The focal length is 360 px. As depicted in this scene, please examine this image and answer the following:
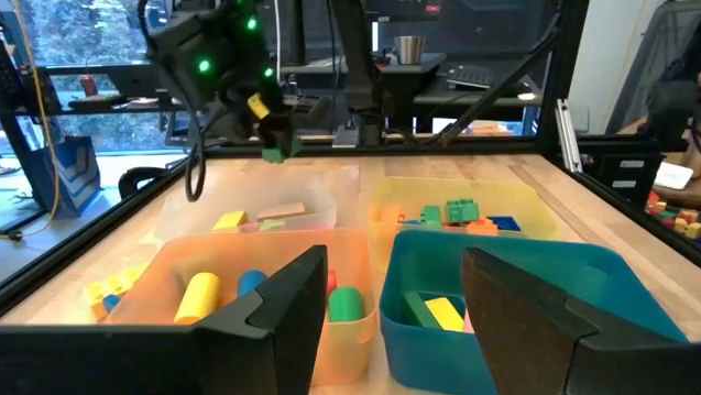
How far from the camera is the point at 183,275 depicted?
34.4cm

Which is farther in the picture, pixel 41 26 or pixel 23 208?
pixel 41 26

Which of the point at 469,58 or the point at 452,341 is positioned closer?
the point at 452,341

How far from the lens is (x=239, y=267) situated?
35.3 cm

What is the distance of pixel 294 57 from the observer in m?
1.146

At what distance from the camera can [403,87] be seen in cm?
103.0

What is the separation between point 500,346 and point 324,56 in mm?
1286

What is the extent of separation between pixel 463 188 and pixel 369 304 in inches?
8.55

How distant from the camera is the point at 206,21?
1.167 feet

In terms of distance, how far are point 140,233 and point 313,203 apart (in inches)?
9.53

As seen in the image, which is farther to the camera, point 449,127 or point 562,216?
point 449,127

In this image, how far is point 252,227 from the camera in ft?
1.373

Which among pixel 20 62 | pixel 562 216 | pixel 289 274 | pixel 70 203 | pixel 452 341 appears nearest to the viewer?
pixel 289 274

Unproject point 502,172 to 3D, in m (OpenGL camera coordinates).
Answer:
(0.280, 0.047, -0.655)

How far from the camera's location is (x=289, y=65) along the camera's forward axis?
1148 millimetres

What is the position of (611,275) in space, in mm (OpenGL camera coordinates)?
(217, -65, -291)

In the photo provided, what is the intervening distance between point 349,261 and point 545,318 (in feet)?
0.959

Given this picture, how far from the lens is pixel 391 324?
0.774 ft

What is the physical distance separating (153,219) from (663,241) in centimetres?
69.1

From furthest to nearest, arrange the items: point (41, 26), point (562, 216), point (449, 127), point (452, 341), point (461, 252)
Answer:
1. point (41, 26)
2. point (449, 127)
3. point (562, 216)
4. point (461, 252)
5. point (452, 341)

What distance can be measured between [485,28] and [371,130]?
2862mm

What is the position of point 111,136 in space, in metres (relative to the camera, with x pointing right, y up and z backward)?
(-2.089, 0.529, -3.108)

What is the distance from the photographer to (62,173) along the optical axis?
235.1cm
